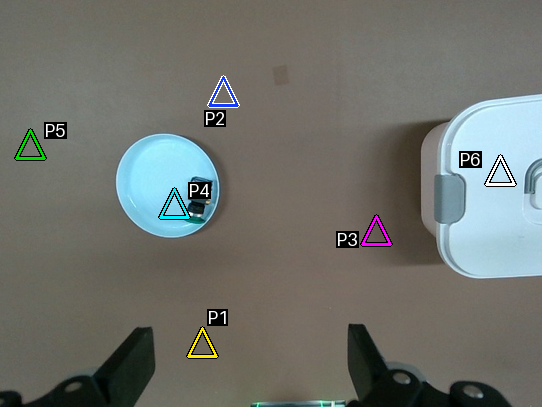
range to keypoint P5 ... 590 millimeters
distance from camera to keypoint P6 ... 406 millimeters
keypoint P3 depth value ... 591 millimeters
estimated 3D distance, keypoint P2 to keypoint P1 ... 479 millimeters
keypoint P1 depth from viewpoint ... 655 millimeters
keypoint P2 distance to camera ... 555 millimeters
